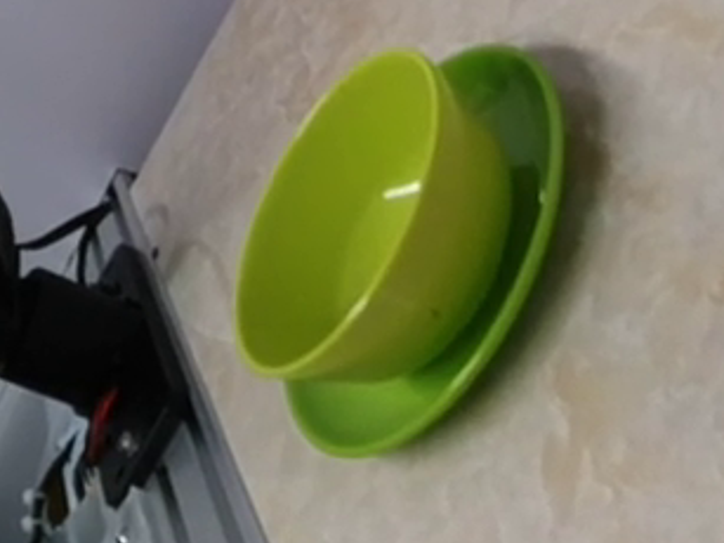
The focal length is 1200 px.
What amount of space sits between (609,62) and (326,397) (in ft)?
0.492

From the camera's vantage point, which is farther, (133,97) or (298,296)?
(133,97)

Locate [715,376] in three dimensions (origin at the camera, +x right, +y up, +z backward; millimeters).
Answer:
(87, -26, -286)

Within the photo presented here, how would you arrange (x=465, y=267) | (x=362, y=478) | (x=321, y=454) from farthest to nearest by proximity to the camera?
1. (x=321, y=454)
2. (x=362, y=478)
3. (x=465, y=267)

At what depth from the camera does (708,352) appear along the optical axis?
292 mm

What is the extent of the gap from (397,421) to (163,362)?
9.11 inches

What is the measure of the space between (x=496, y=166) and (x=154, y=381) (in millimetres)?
281

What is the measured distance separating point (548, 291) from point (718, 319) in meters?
0.074

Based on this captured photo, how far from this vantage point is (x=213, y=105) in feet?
2.334

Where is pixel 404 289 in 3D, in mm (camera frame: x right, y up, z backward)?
(12, -5, -337)

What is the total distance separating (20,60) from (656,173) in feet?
1.809

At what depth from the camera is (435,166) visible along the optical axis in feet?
1.092

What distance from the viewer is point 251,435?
0.493m

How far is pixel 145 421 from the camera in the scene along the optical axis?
57.1cm

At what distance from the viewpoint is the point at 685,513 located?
0.277m

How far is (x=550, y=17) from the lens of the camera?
422 millimetres

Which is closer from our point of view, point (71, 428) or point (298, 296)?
point (298, 296)

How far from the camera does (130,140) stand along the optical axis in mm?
822

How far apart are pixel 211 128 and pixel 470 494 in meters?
0.396

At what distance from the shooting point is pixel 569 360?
337 mm

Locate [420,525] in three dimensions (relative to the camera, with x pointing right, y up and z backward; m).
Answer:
(0.018, -0.078, -0.366)

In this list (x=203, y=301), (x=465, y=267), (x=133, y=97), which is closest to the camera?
(x=465, y=267)
